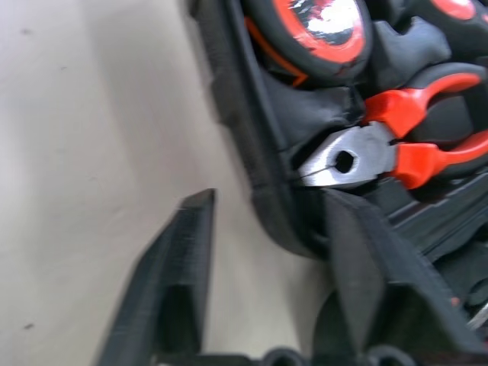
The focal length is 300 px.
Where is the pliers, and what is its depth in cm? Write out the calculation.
Position in the image: (381, 157)
Edge pixels: (384, 91), (409, 188)
Apparent size = √((409 − 384)² + (188 − 91)²) = 100 px
Physical size ≈ 4.1 cm
Depth = focal length × physical size ÷ apparent size = 300 × 4.1 ÷ 100 = 12.3 cm
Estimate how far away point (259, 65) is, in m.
0.107
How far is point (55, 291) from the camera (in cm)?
8.5
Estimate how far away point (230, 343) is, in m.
0.105
